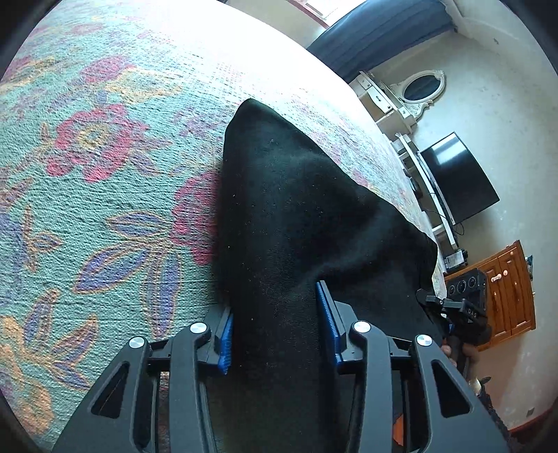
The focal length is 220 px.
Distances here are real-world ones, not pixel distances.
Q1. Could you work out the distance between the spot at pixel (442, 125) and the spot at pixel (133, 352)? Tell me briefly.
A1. About 102.7 inches.

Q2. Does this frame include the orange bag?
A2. No.

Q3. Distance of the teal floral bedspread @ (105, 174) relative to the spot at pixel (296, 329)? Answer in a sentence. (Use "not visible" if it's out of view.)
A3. It comes to 5.1 inches.

